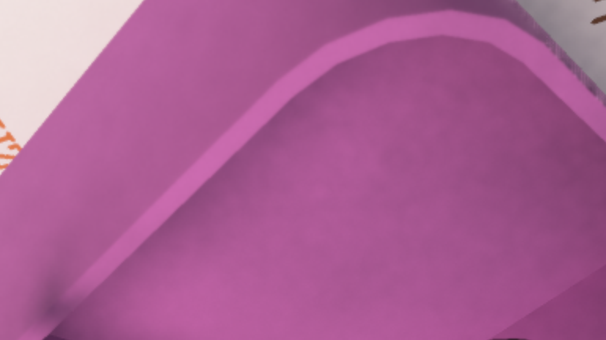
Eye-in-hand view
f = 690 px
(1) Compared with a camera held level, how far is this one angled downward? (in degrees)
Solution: About 45 degrees
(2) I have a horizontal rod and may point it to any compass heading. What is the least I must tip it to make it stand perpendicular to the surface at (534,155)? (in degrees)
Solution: About 90 degrees
